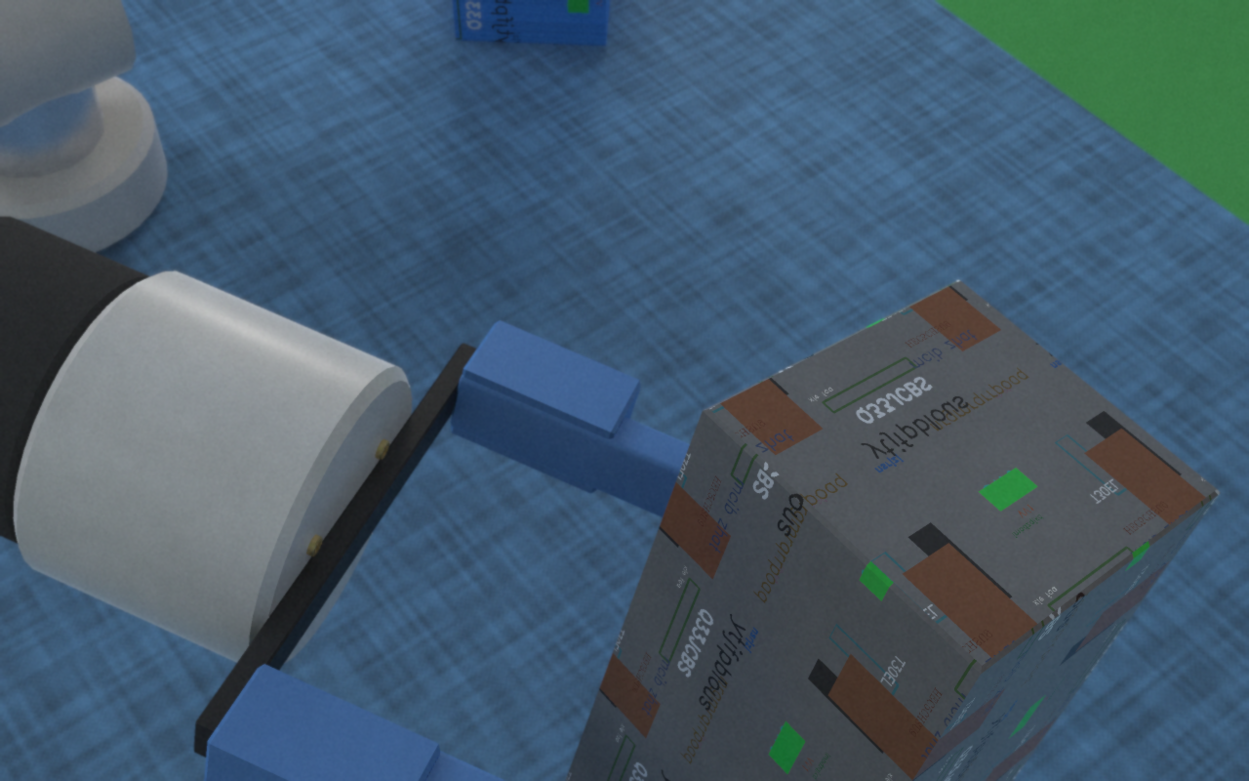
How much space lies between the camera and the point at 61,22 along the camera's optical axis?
25.27 inches

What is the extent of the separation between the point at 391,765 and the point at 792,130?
0.494 metres

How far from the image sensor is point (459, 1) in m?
0.786

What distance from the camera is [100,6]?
648 mm

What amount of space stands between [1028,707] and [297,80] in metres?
0.556

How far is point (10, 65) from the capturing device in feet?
2.090

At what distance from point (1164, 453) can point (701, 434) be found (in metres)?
0.093

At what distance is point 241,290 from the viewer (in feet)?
2.291

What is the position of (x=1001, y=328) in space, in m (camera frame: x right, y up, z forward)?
(0.077, 0.013, 0.336)

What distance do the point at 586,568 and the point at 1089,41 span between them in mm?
1496

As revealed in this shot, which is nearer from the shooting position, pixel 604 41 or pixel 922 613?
pixel 922 613

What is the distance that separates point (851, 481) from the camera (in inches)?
11.58

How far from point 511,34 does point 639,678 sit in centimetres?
51.3

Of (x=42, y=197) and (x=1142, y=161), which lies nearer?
(x=42, y=197)

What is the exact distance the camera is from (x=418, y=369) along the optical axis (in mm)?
671

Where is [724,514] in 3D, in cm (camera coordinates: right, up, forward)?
(1.9, -2.3, 30.6)

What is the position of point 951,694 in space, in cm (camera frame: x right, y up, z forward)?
(5.5, -5.1, 27.7)

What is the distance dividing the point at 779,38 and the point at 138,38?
12.38 inches

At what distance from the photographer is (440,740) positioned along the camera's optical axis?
565mm

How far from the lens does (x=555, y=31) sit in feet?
2.613

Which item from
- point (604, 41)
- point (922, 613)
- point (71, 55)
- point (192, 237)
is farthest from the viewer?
point (604, 41)

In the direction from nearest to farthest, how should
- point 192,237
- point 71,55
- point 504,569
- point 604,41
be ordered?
point 504,569 → point 71,55 → point 192,237 → point 604,41
